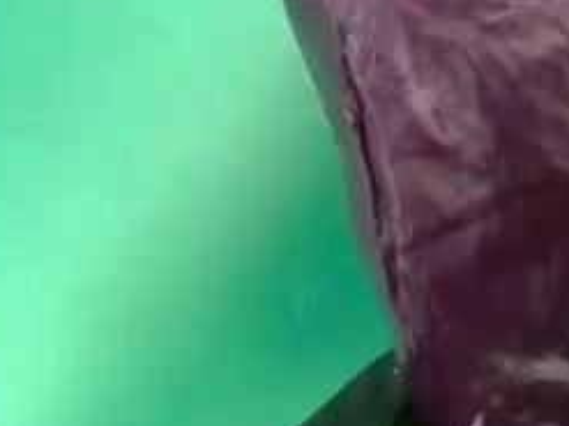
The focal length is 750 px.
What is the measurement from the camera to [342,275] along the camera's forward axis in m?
0.148

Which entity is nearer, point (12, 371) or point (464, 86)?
point (464, 86)

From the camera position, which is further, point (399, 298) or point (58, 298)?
point (58, 298)

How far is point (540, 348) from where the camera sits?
0.253 feet

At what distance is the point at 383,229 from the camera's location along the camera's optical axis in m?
0.081

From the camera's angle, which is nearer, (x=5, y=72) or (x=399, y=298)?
(x=399, y=298)

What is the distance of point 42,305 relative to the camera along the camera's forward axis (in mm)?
153

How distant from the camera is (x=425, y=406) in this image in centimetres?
8.1

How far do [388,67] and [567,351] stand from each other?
0.118 ft

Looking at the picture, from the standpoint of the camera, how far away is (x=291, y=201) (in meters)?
0.147

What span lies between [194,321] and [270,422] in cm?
2.5

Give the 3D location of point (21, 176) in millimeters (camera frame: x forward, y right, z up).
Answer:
(151, -46, 6)

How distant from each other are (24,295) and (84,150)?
0.098 ft

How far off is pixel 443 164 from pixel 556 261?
0.63 inches

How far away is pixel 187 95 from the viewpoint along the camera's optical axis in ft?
0.479

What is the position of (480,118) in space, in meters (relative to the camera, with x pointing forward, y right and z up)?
(0.075, 0.020, 0.010)

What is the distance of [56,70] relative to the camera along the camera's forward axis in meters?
0.148

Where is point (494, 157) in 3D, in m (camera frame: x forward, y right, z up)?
(0.076, 0.022, 0.006)

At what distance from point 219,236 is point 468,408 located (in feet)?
0.258

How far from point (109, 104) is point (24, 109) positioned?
0.015m

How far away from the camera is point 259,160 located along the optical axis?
0.480ft
